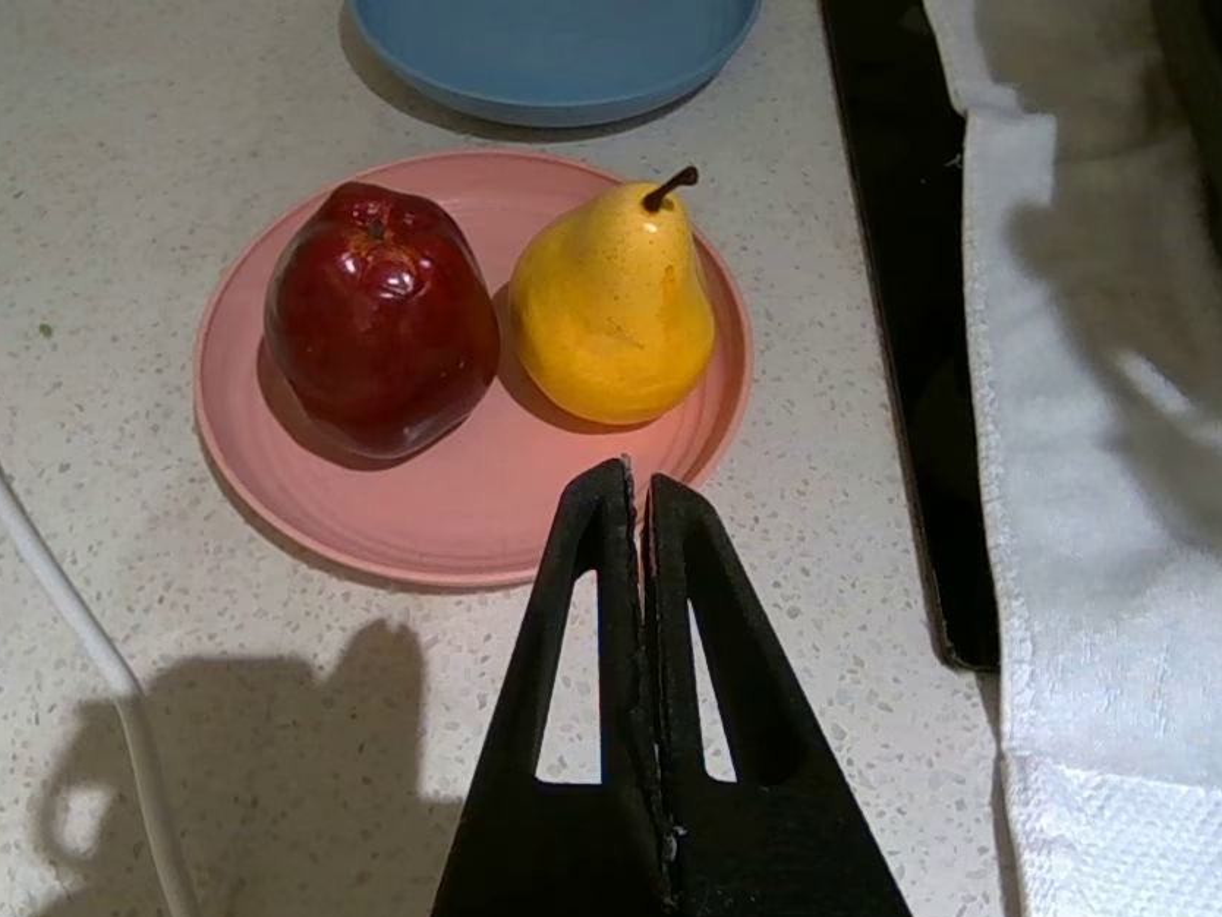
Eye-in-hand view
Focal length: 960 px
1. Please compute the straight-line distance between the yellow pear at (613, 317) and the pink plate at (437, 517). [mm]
Approx. 86 mm
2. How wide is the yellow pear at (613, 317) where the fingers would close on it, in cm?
Approx. 6 cm
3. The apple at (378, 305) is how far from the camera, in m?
Approx. 0.27 m
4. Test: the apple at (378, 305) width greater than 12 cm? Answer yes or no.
No
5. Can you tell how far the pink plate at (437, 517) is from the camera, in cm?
Approx. 32 cm
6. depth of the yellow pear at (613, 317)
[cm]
Approx. 29 cm
